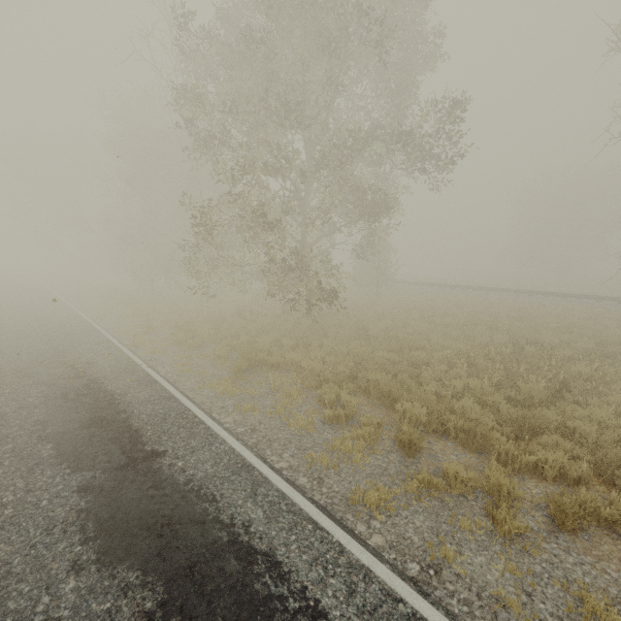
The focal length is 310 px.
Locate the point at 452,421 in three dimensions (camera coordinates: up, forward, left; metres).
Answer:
(-2.35, 6.58, -3.01)

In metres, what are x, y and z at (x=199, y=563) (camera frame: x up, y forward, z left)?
(-2.91, 3.57, 1.28)

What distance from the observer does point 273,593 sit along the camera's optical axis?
10.8ft

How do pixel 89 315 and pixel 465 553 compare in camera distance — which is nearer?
pixel 465 553

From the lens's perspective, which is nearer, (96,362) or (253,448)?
(253,448)

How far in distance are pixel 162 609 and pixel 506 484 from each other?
4547 mm

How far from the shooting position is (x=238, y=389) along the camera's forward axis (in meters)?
8.58

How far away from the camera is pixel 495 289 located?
26.3 metres

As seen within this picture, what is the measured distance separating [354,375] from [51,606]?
7.75 m

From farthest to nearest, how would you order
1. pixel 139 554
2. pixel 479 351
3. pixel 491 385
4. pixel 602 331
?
pixel 602 331 → pixel 479 351 → pixel 491 385 → pixel 139 554

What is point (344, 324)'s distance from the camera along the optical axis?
16.1m

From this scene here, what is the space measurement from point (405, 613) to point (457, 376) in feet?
22.6

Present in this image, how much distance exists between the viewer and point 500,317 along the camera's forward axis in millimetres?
16984

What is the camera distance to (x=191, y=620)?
9.88ft

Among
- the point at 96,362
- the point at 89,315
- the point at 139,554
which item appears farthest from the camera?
the point at 89,315

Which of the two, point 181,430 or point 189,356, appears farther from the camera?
point 189,356

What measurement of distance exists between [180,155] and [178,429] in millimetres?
24785

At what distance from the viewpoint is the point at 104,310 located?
19.4 m

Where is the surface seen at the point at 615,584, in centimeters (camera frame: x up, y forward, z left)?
(-320, 363, -357)

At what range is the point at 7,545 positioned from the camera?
3.71 meters
